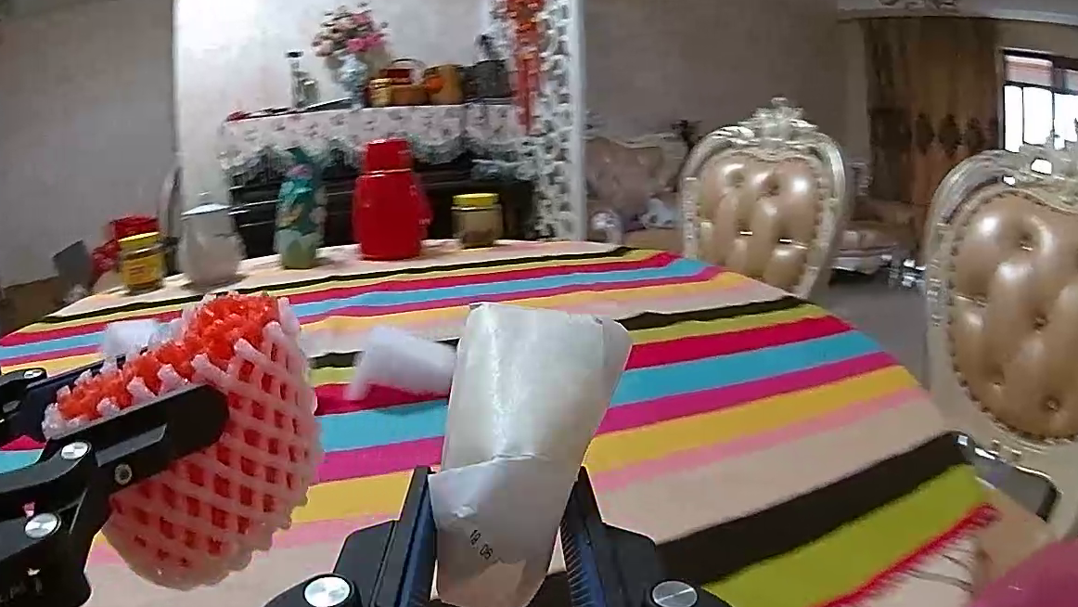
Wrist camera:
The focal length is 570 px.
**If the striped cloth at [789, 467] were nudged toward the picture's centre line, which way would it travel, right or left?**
left

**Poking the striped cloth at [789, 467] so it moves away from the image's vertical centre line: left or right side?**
left

